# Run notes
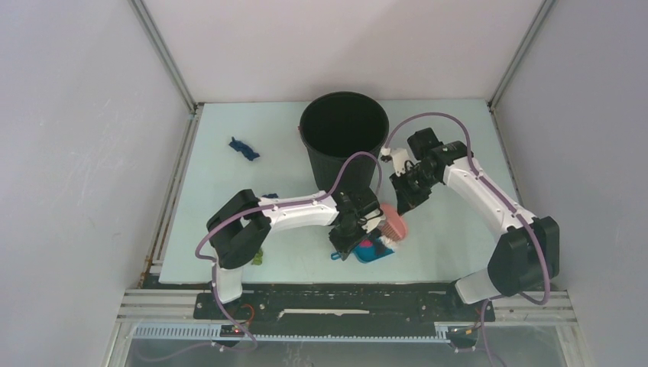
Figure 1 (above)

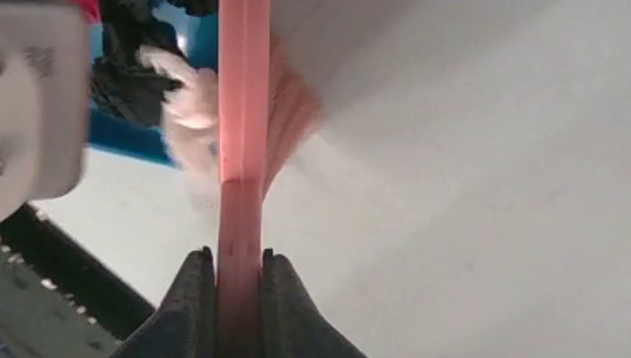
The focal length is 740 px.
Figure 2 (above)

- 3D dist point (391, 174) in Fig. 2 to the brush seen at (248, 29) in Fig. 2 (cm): 15
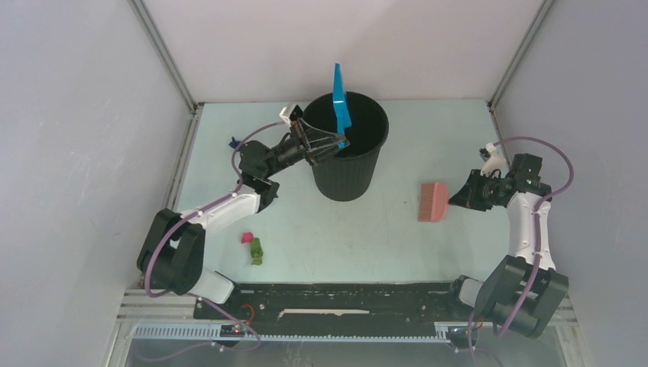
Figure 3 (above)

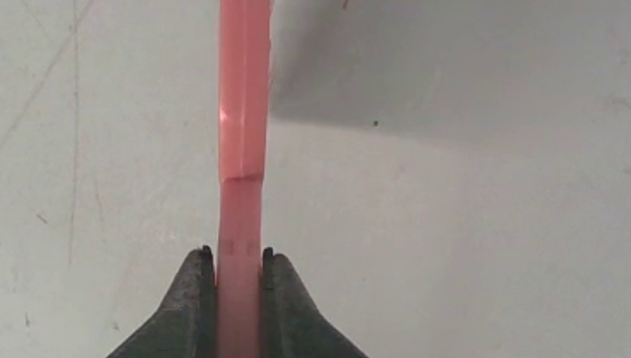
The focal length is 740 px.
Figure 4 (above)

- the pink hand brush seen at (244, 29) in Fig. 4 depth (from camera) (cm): 15
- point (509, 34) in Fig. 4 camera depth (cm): 25
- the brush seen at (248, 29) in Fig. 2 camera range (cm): 14
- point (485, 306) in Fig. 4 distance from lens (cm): 27
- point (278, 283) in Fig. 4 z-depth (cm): 12
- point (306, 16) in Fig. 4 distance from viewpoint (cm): 27
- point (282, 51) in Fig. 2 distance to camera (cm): 26
